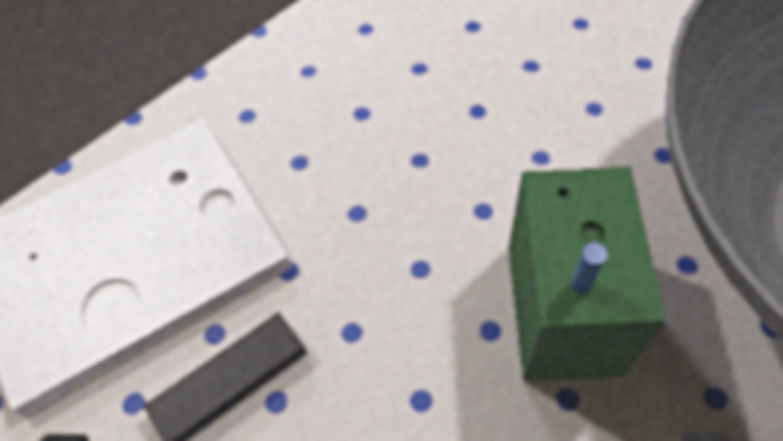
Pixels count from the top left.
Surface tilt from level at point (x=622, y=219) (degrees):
0
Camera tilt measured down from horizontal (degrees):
60
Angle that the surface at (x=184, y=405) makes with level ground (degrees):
0
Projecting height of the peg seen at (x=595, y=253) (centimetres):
2.4
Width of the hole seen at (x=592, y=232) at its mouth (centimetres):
0.9
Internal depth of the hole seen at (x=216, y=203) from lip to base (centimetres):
0.4
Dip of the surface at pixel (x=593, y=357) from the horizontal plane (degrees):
90
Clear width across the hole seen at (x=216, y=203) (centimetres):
1.7
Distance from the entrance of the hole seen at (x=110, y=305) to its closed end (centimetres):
0.3
